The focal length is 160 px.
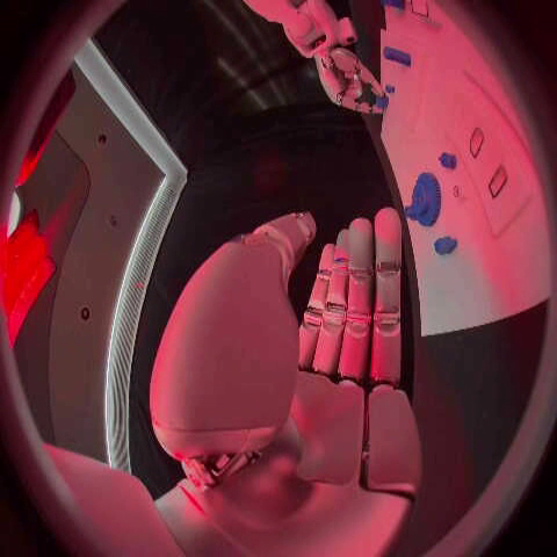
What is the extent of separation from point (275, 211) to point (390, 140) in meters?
0.58

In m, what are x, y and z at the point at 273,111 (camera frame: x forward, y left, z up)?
(0.941, 0.058, 1.020)

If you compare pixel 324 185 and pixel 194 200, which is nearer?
pixel 324 185

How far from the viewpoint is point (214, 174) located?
99.2 centimetres

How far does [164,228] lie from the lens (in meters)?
0.96

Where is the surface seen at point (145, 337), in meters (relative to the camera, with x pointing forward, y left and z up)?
(0.751, 0.850, -0.290)

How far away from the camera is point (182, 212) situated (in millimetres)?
970

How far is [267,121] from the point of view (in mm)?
978

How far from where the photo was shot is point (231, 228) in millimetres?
798

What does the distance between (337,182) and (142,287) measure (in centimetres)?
128.4

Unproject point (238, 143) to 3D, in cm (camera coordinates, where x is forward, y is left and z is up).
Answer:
(103.9, 33.3, 85.7)

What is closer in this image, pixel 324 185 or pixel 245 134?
pixel 324 185

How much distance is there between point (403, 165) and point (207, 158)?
4.614 ft

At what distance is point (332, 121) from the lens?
33.28 inches

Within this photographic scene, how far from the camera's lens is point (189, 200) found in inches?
39.00

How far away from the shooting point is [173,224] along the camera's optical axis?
96.3 cm

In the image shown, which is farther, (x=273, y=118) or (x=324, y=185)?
(x=273, y=118)

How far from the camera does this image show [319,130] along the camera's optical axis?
0.84 m

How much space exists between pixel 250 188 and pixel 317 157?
0.41m

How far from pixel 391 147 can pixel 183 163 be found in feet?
4.78

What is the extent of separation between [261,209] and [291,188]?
0.588 feet
